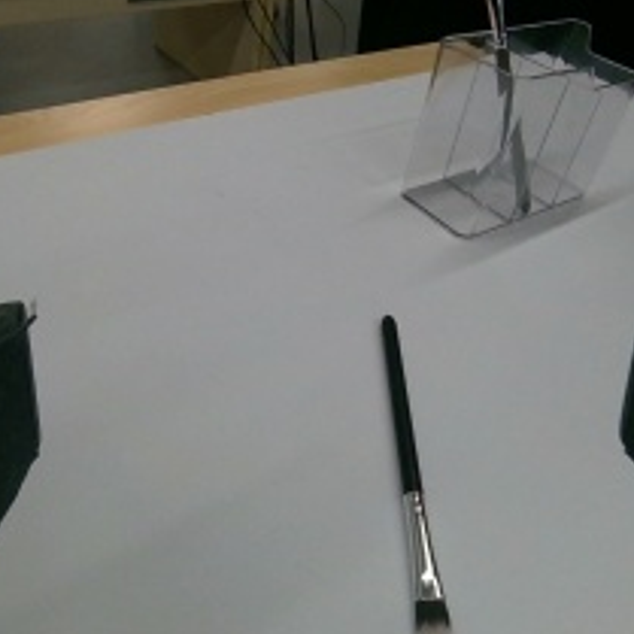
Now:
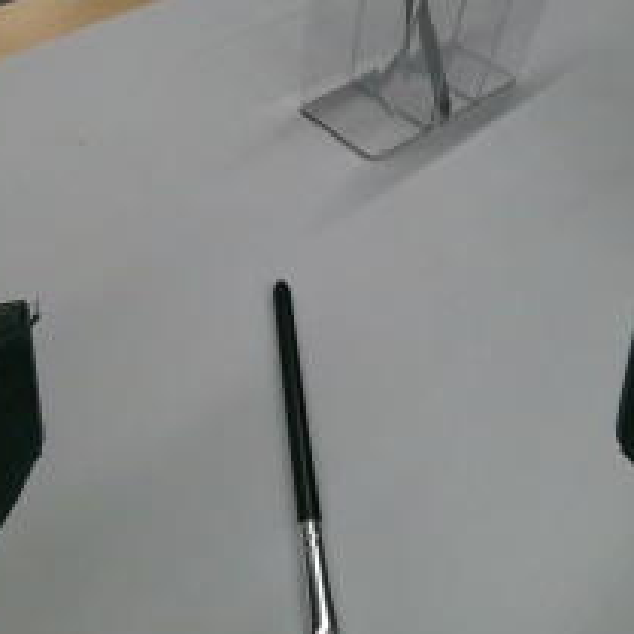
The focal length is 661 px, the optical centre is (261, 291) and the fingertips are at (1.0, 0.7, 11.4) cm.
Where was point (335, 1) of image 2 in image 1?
[439, 116]
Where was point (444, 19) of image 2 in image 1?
[531, 139]
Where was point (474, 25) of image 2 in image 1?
[553, 150]
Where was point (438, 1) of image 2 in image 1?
[528, 125]
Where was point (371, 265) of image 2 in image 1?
[463, 316]
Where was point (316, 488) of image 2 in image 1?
[419, 470]
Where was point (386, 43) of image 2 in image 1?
[482, 152]
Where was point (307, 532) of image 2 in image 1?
[412, 500]
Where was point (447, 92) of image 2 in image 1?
[528, 195]
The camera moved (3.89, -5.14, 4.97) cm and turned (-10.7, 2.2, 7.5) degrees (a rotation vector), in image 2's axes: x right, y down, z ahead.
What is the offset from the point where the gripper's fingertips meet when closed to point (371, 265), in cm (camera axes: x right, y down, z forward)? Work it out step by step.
Match in image 1: (463, 316)
Lens distortion: small
Without the rotation = (463, 316) rotated by (10.7, -2.2, -7.5) degrees = (432, 167)
Parallax in y = 167 - 265 = -98 px
Pixels from centre = 167 - 291 = -124 px
Depth = (focal length * move down - pixels from centre * move ahead) / parallax = (661 * (-5.14) - (-124) * 4.97) / (-98) = (-3397.54 - (-616.28)) / (-98) = -2781.26 / (-98) = 28.4 cm
Right of the camera = (x - centre x) * depth / focal length = (371 - 261) * 28.4 / 661 = 4.7 cm
Down from the camera = (y - centre y) * depth / focal length = (265 - 291) * 28.4 / 661 = -1.1 cm
Offset = (right, down, depth) - fingertips = (4.7, -1.1, 28.4) - (1.0, 0.7, 11.4) = (3.7, -1.8, 17.0) cm
Would the fingertips close on that exact spot? no
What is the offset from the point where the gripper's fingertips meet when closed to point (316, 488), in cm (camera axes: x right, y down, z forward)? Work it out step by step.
Match in image 1: (419, 470)
Lens distortion: small
Without the rotation = (419, 470) rotated by (10.7, -2.2, -7.5) degrees = (401, 322)
Parallax in y = 322 - 488 = -166 px
Pixels from centre = 322 - 291 = 31 px
Depth = (focal length * move down - pixels from centre * move ahead) / parallax = (661 * (-5.14) - 31 * 4.97) / (-166) = (-3397.54 - 154.07) / (-166) = -3551.61 / (-166) = 21.4 cm
Right of the camera = (x - centre x) * depth / focal length = (316 - 261) * 21.4 / 661 = 1.8 cm
Down from the camera = (y - centre y) * depth / focal length = (488 - 291) * 21.4 / 661 = 6.4 cm
Offset = (right, down, depth) - fingertips = (1.8, 6.4, 21.4) - (1.0, 0.7, 11.4) = (0.8, 5.7, 10.0) cm
Would the fingertips close on that exact spot? no
